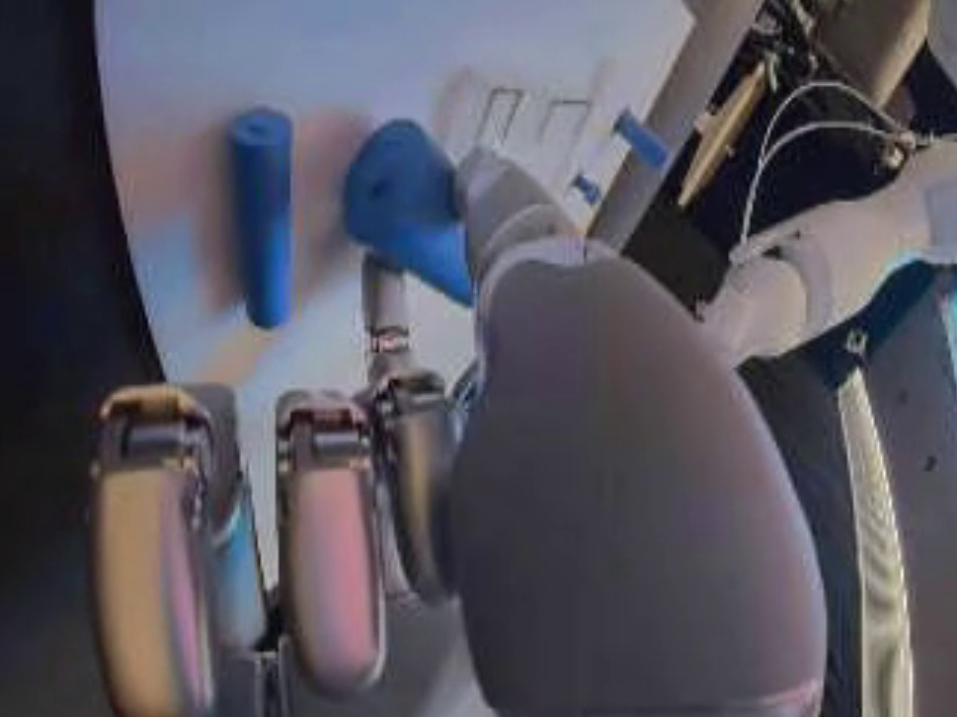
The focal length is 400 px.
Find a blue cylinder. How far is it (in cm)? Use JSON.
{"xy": [262, 143], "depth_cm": 7.4}
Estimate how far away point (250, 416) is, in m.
0.147
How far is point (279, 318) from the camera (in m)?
0.108
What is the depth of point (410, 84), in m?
0.114
